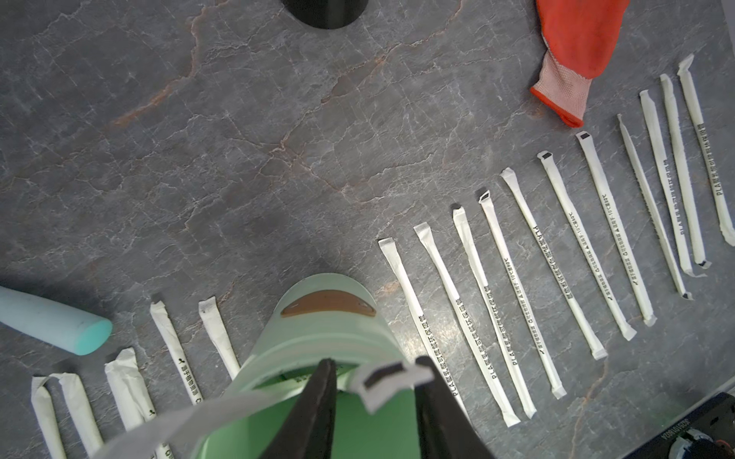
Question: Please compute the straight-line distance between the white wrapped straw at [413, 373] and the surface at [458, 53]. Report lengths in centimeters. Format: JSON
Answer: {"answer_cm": 29.1}

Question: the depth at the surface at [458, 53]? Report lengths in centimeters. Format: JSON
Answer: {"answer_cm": 26.7}

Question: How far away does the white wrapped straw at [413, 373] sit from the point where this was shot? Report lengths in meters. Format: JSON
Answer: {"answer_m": 0.083}

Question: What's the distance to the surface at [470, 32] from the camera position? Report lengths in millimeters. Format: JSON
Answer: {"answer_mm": 269}

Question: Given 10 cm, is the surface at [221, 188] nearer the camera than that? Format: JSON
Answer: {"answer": false}

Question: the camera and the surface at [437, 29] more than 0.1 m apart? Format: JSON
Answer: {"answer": true}

